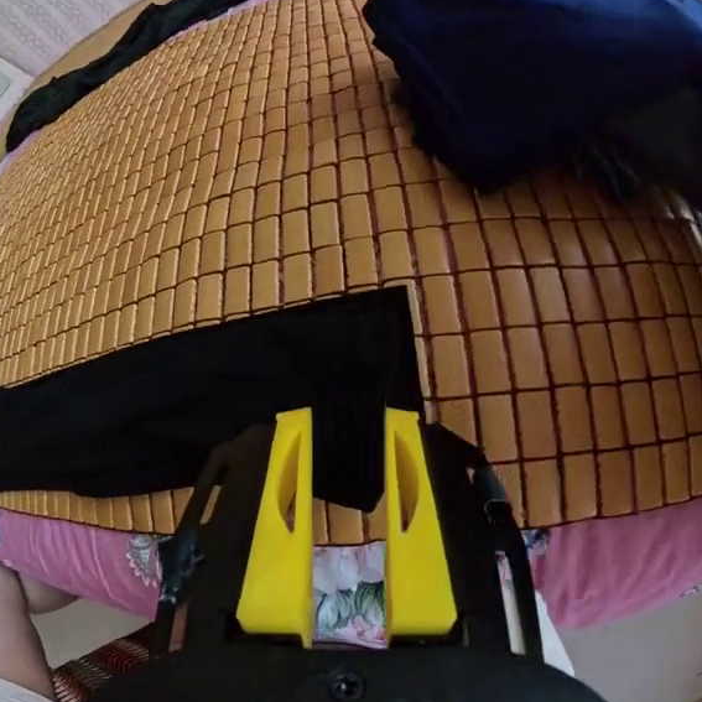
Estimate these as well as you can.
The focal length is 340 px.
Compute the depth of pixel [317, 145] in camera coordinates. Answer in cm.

Around 26.0 centimetres.

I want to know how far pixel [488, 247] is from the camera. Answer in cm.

Around 20.1 centimetres.

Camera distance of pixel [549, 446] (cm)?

Around 16.2 centimetres.

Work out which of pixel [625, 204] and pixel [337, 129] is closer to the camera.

Pixel [625, 204].

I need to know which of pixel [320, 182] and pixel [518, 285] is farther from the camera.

Pixel [320, 182].

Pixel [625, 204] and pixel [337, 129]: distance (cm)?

Around 22.7 centimetres.

